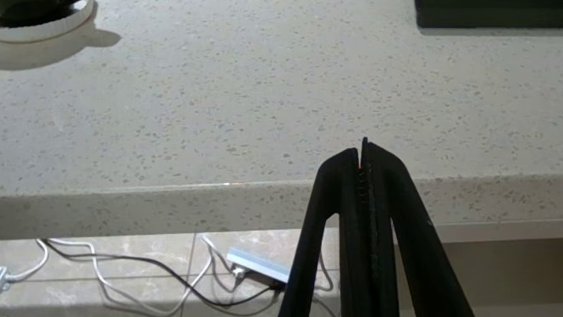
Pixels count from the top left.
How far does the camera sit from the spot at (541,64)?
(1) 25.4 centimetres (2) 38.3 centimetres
(2)
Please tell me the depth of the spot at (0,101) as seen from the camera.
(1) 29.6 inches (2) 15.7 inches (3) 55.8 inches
(2)
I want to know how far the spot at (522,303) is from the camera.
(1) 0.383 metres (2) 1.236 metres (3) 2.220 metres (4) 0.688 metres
(4)
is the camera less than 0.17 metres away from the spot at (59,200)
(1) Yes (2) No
(2)
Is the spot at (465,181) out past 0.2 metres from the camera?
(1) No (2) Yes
(2)
